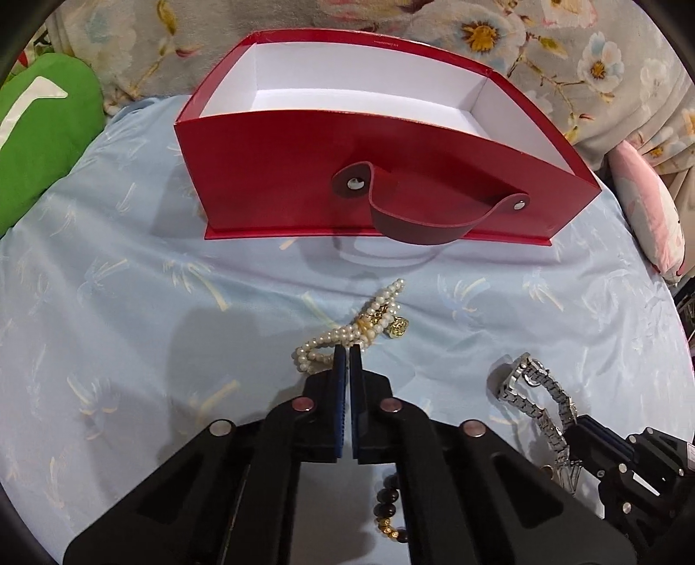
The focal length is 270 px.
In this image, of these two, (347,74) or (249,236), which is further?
(347,74)

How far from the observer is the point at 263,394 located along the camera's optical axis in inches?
4.64

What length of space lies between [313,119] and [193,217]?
0.413ft

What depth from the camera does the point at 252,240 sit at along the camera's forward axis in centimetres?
17.1

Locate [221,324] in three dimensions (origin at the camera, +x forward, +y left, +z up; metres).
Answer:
(0.133, 0.069, -0.023)

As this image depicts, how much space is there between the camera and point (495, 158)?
12.9cm

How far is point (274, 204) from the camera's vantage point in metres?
0.154

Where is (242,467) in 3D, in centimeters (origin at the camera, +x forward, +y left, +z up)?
(6.0, 3.1, -5.5)

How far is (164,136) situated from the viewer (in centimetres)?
22.0

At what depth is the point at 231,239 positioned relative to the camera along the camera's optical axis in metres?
0.169

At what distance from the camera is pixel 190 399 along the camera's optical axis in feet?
0.356

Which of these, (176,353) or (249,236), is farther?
(249,236)

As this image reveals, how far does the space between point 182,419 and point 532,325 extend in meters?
0.233

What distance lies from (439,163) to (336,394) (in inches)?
5.08

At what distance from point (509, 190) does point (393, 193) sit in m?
0.087

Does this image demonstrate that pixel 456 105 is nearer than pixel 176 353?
No

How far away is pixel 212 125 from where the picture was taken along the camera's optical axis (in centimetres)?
9.7

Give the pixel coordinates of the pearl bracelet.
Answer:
(349, 337)

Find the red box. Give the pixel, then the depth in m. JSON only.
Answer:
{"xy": [303, 183], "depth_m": 0.141}
